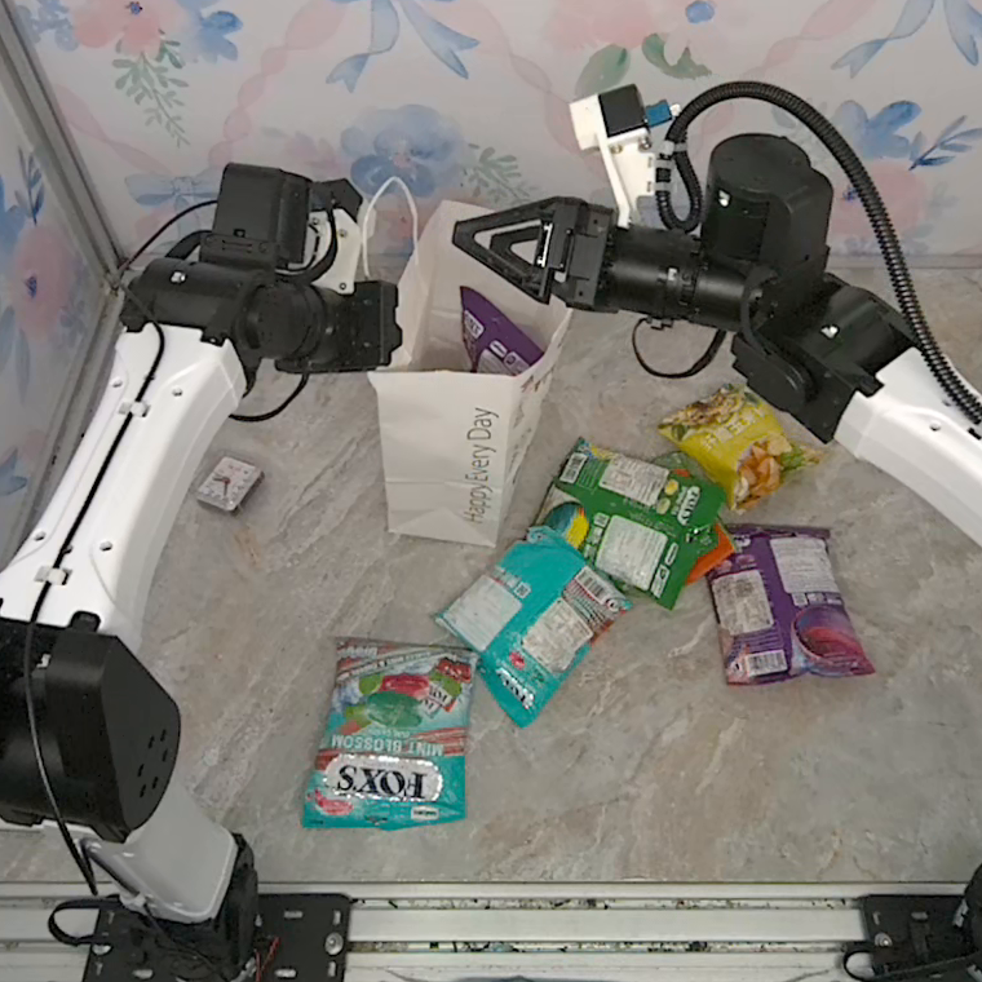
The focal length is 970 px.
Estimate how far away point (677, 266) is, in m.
0.60
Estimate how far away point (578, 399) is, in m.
1.10
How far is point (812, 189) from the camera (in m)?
0.53
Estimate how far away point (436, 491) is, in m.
0.91
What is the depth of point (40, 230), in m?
1.12
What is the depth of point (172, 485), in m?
0.52
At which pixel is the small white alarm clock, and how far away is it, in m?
(233, 482), 0.999 m
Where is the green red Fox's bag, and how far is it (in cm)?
(406, 708), 84.2 cm
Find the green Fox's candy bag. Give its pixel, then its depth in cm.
(646, 521), 94.5 cm
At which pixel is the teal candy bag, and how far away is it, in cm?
(540, 614), 89.0 cm
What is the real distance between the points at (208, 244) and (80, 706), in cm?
30.2
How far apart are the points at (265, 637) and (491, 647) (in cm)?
22.1
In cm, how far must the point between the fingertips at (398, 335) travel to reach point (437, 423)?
8.2
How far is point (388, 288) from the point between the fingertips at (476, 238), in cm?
9.3
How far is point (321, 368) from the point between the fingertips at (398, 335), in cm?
10.4
